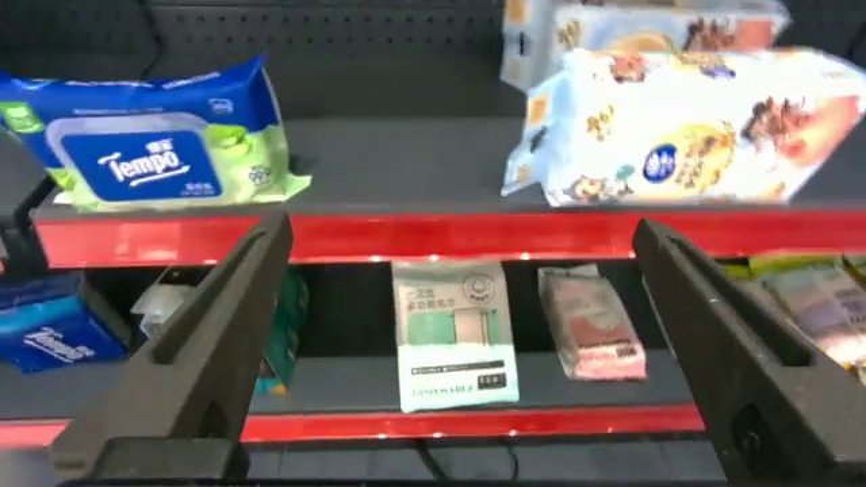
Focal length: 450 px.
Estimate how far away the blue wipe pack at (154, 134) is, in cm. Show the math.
Real size: about 9.5 cm
Endpoints: (151, 81), (159, 208)
Size in pixels = sqrt((159 - 151)^2 + (208 - 81)^2) = 127 px
Distance from the camera = focal length * real size / size in pixels = 450 * 9.5 / 127 = 33.7 cm
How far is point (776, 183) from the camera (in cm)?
35.2
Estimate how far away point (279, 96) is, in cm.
48.1
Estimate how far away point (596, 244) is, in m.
0.378
